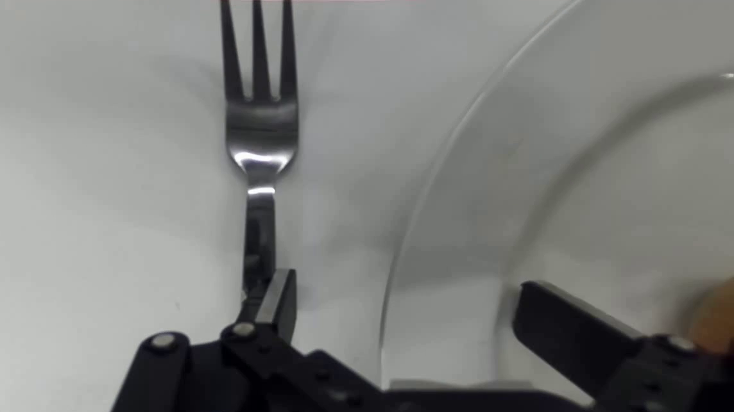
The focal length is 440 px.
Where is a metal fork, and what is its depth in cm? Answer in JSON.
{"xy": [262, 116], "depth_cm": 15.0}
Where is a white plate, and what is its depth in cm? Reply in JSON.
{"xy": [575, 196], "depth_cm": 15.8}
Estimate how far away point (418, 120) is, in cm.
15.2
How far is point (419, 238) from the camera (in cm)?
15.3
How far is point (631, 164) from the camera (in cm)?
15.6
